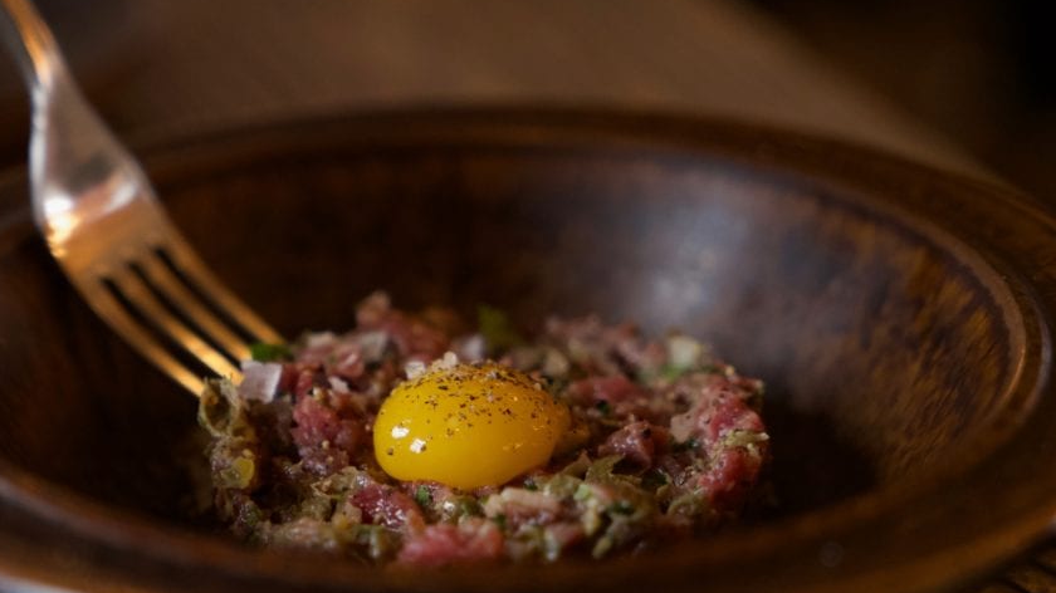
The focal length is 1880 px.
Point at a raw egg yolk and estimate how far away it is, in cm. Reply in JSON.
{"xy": [468, 427], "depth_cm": 32.2}
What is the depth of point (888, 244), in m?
0.35
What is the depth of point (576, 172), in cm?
39.0
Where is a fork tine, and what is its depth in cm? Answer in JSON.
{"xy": [138, 334], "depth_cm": 36.8}
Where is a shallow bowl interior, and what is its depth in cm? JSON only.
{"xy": [532, 251], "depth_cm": 39.7}
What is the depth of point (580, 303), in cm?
39.6
